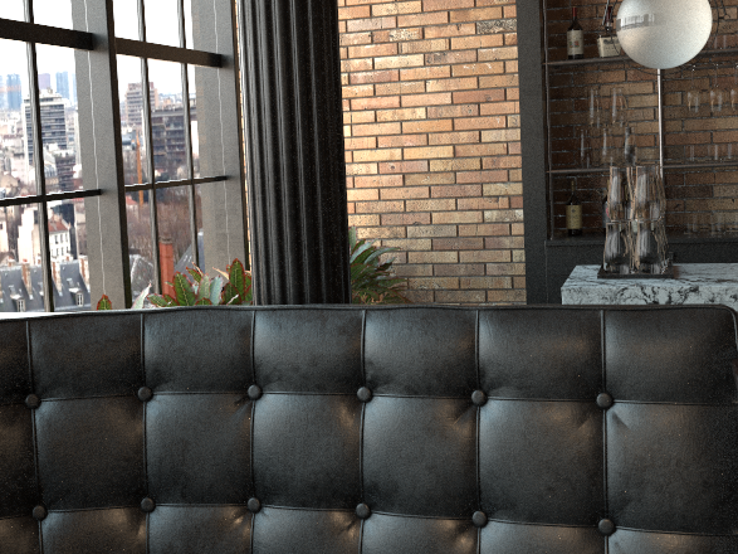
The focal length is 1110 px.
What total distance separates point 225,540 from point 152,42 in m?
3.06

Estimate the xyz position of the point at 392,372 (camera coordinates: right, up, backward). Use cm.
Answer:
(3, -14, -169)

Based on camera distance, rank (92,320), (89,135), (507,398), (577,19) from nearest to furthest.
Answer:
(507,398)
(92,320)
(89,135)
(577,19)

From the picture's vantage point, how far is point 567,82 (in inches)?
248

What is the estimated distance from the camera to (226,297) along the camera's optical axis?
13.0 ft

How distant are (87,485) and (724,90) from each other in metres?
4.84

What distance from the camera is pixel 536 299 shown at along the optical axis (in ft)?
20.0

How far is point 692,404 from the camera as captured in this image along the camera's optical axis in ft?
5.20

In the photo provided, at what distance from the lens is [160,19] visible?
4.47 m

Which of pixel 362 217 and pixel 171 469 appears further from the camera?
pixel 362 217

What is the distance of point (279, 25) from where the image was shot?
2115 millimetres

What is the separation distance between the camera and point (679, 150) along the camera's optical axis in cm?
622

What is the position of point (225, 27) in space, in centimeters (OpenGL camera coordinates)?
(-66, 114, -504)

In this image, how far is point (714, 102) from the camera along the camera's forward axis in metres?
5.82

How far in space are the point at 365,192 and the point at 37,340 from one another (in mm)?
4590

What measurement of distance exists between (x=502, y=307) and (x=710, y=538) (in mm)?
418

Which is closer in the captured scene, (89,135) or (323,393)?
(323,393)

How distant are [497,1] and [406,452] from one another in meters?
4.65

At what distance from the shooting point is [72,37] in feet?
12.3

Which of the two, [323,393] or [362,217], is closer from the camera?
[323,393]

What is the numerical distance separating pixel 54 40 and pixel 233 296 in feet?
3.53

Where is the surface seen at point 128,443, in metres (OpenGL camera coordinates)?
(-0.38, -0.26, -1.75)

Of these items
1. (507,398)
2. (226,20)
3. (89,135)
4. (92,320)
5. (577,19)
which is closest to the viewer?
(507,398)
